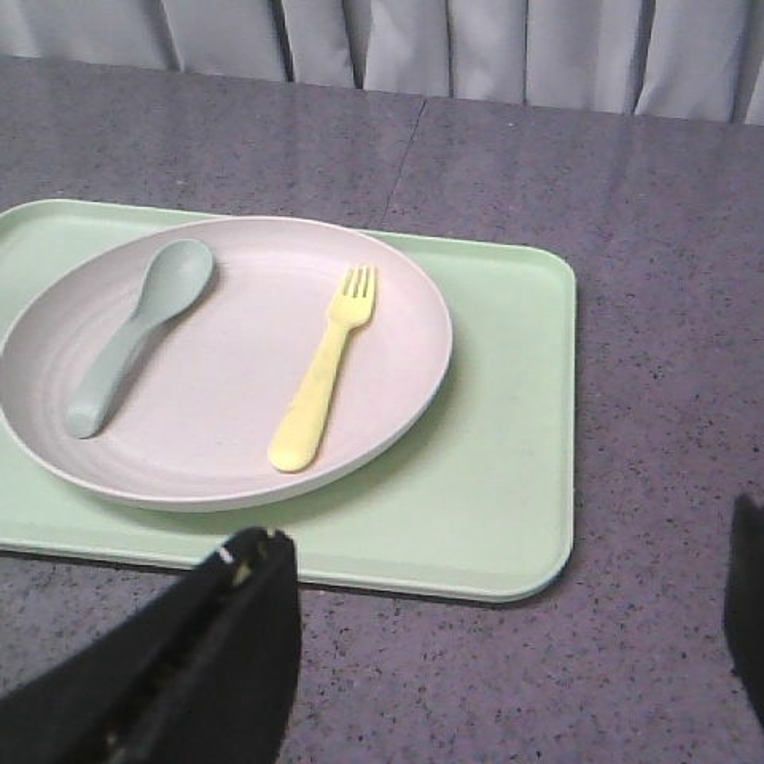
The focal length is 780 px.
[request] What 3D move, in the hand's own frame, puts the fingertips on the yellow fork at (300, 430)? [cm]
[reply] left 10.2cm, then down 10.0cm, then forward 26.1cm
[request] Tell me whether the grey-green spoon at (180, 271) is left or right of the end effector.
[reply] left
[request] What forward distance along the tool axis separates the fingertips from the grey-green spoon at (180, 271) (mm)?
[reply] 357mm
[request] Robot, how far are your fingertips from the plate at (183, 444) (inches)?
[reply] 12.4in
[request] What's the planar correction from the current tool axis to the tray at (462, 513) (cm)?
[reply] left 1.8cm, then down 12.4cm
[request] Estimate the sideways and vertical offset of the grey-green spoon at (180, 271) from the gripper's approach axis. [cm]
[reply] left 19.0cm, then down 4.2cm
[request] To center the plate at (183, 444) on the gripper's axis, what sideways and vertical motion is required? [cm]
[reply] left 15.7cm, then down 10.4cm
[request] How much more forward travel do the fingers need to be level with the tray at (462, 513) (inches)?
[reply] 8.8in
